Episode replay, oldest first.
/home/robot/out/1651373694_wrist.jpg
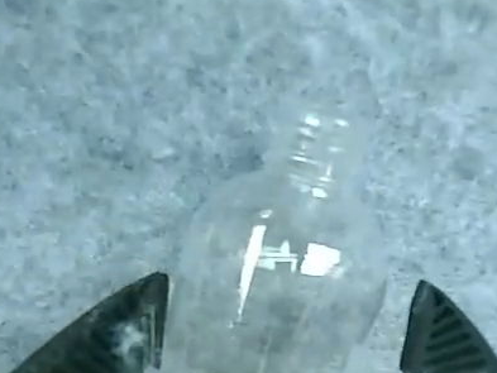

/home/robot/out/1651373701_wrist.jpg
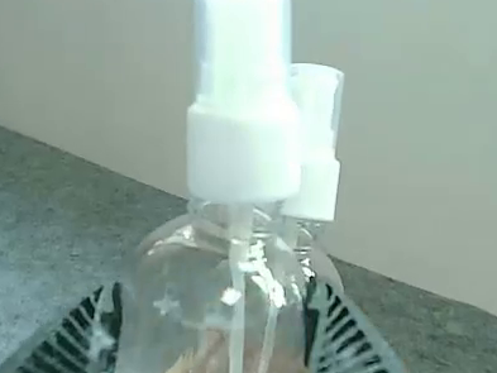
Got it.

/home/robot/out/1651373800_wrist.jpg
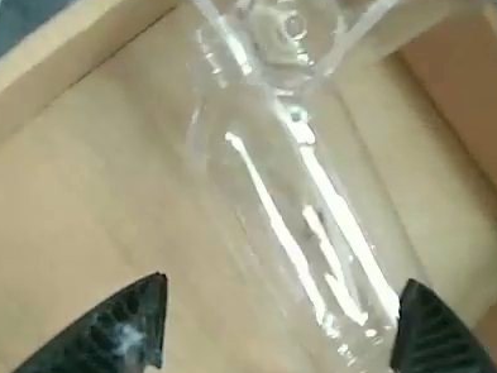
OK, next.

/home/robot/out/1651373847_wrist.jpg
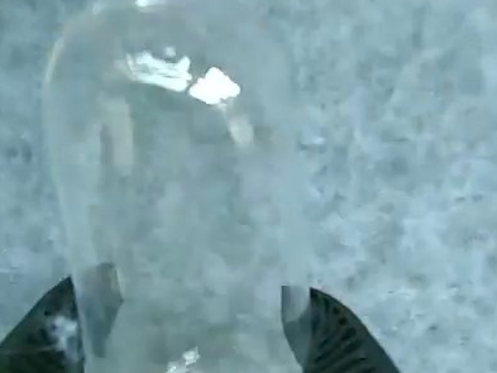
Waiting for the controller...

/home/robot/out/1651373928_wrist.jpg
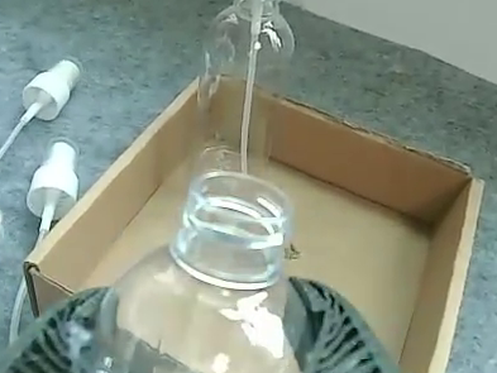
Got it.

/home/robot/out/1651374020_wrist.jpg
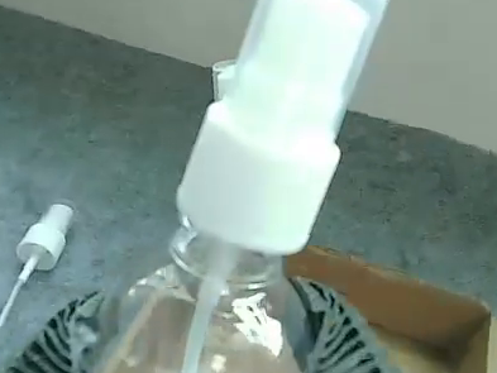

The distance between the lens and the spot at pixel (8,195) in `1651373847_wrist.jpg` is 123 millimeters.
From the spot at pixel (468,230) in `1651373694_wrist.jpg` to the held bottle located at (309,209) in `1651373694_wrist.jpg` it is 41 millimeters.
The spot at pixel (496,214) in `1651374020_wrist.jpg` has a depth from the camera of 369 millimeters.
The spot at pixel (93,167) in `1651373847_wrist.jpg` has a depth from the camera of 118 millimeters.
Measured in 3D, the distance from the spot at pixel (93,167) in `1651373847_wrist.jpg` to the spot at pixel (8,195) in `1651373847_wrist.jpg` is 22 millimeters.
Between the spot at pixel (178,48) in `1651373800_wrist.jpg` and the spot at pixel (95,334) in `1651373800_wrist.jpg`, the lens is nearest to the spot at pixel (95,334) in `1651373800_wrist.jpg`.
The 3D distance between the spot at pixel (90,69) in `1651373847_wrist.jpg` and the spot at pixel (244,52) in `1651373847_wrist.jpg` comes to 32 millimeters.
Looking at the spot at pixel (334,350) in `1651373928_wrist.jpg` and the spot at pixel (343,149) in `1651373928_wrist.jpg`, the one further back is the spot at pixel (343,149) in `1651373928_wrist.jpg`.
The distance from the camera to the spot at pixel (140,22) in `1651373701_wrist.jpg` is 414 millimeters.
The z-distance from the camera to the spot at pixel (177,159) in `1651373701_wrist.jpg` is 427 millimeters.
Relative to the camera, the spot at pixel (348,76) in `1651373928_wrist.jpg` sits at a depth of 403 millimeters.
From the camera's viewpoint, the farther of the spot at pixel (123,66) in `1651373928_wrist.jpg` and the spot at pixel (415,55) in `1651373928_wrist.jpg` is the spot at pixel (415,55) in `1651373928_wrist.jpg`.
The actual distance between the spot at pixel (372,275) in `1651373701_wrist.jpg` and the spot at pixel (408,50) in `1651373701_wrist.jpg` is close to 141 millimeters.
